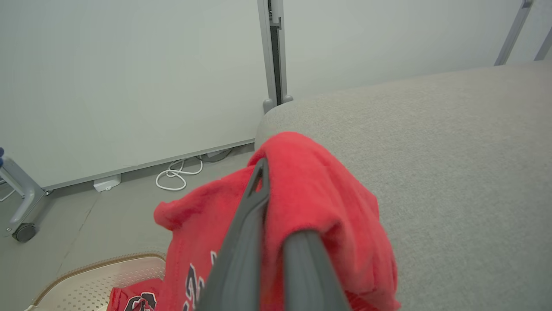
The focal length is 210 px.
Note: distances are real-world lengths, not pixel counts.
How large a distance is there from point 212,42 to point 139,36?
0.657 ft

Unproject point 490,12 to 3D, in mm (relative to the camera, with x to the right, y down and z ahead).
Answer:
(848, -560, 760)

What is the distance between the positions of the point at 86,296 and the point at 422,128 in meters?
0.767

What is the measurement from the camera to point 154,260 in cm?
44.8

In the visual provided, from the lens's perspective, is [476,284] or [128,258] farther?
[128,258]

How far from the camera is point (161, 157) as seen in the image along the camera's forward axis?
82.6 cm

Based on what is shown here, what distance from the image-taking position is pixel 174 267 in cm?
12.4

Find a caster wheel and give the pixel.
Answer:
[23, 231]

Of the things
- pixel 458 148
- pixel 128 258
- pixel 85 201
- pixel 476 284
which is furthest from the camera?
pixel 85 201

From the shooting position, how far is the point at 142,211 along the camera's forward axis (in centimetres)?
73.8

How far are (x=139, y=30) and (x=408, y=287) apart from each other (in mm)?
784

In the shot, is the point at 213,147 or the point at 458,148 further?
the point at 213,147

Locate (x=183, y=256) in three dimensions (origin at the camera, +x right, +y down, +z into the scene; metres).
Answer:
(-0.053, 0.060, 0.123)

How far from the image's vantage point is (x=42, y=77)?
0.570m

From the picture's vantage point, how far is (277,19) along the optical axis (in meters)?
0.639

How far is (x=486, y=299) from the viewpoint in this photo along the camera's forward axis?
16.9cm

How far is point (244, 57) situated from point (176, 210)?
25.95 inches

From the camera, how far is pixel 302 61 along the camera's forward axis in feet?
2.412

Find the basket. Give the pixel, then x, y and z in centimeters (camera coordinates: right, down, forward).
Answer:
(99,276), at (-38.1, 26.6, 44.2)
